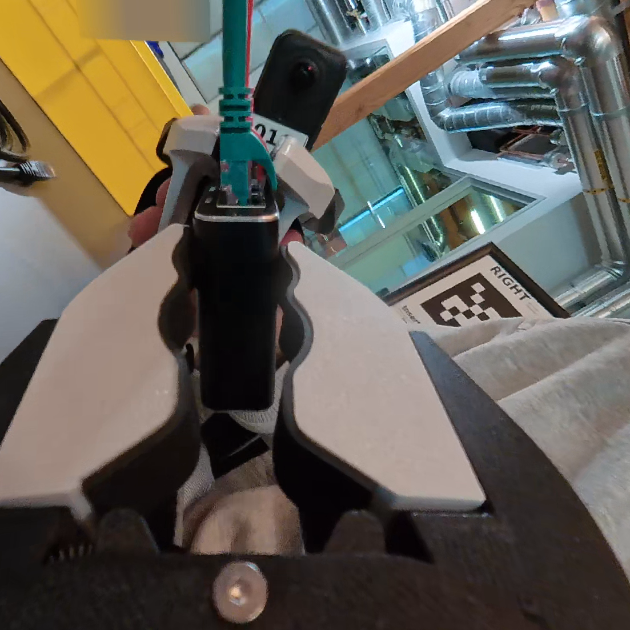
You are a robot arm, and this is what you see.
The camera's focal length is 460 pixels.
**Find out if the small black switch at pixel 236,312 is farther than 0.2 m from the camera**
No

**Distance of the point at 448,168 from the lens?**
~4.501 m

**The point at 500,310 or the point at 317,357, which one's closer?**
The point at 317,357

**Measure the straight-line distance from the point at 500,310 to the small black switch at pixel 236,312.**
~0.935 m

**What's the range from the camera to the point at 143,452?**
~0.068 m

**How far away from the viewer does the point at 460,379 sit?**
~0.088 m

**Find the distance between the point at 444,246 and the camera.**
~5.025 m

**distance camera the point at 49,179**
~0.287 m

